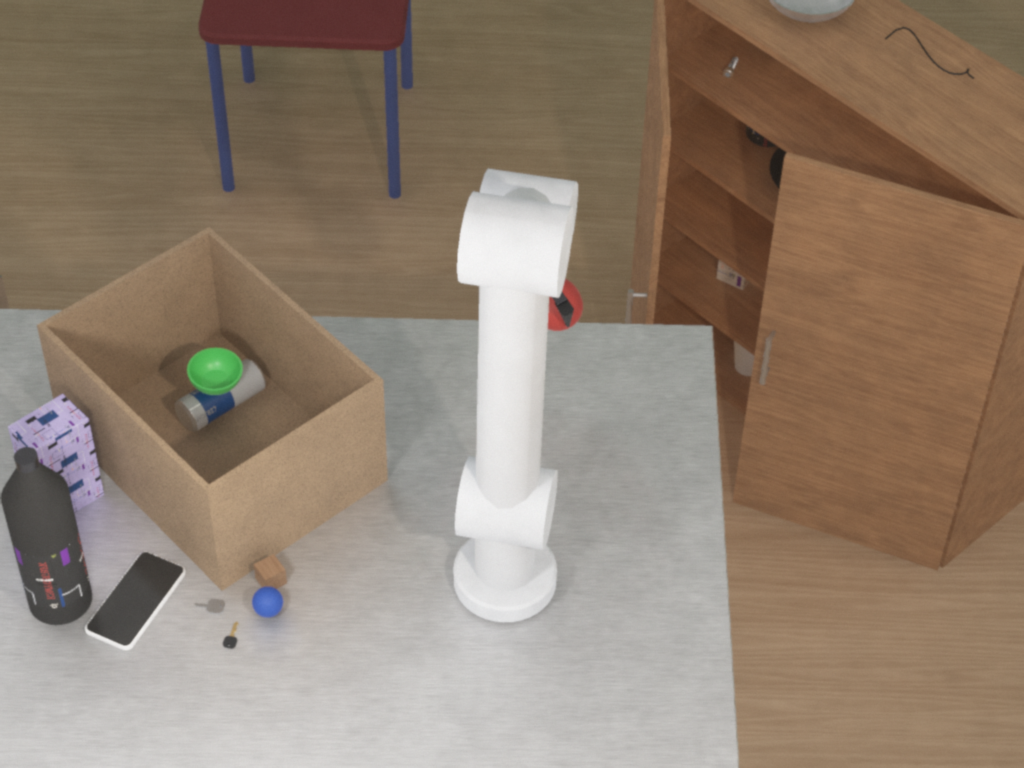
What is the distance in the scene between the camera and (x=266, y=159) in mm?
4908

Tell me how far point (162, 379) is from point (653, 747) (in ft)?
3.14

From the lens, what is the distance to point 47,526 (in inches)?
108.24

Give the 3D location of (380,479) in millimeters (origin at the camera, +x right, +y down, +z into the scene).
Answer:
(-190, 138, 3070)

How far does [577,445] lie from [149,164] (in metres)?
2.08

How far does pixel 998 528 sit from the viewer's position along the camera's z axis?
422.4 centimetres

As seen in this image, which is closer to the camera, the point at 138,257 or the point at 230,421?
the point at 230,421

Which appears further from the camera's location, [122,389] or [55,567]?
[122,389]

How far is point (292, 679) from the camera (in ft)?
9.37

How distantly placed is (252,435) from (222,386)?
85mm

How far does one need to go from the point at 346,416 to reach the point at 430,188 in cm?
200.3

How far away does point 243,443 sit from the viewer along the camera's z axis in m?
3.12

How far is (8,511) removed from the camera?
2.74 m

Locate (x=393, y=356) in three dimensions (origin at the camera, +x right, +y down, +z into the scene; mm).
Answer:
(-181, -42, 3247)

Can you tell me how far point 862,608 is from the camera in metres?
4.09

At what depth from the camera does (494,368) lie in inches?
102.49

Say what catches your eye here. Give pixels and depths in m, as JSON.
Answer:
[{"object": "can", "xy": [214, 406], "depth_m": 3.117}, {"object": "bowl", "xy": [215, 371], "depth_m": 3.139}]

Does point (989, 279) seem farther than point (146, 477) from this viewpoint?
Yes
